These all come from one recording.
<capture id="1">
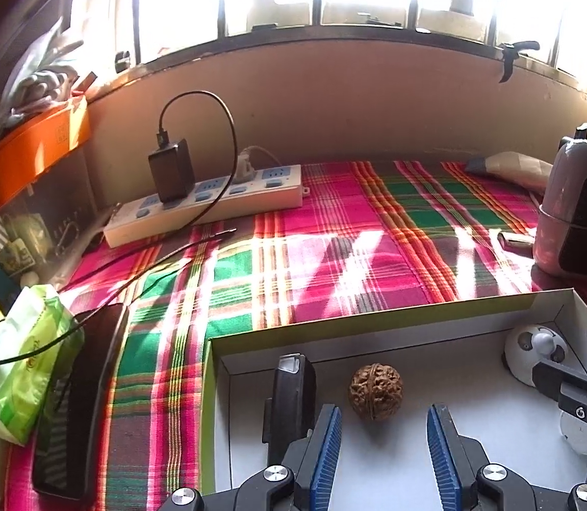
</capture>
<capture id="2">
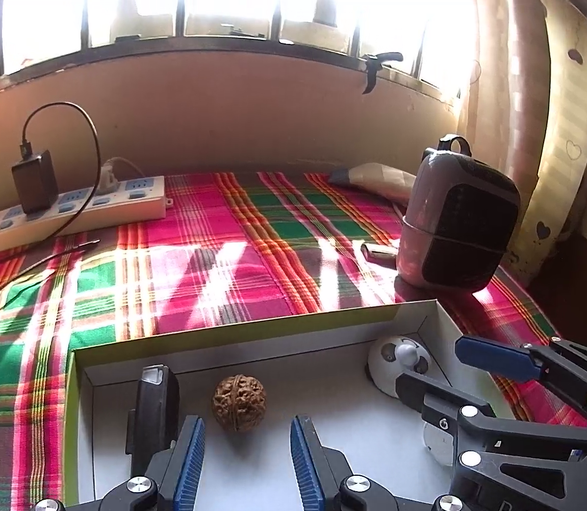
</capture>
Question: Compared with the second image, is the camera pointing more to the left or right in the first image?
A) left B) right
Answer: A

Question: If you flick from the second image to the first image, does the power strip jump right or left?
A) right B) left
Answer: A

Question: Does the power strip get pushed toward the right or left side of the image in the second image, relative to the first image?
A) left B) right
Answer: A

